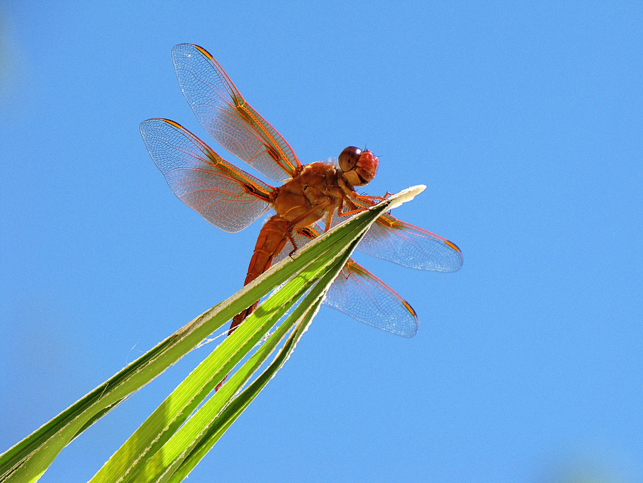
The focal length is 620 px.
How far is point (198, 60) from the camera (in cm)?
10.8
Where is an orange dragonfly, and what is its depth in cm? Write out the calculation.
Location: (289, 198)
Edge pixels: (173, 62), (415, 314)
Apparent size = sqrt((415 - 173)**2 + (314 - 62)**2) = 349 px
Actual size ~ 6.2 cm
Distance from the camera = focal length * actual size / apparent size = 620 * 6.2 / 349 = 11.0 cm
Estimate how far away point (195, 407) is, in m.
0.062
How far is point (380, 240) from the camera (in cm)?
11.8
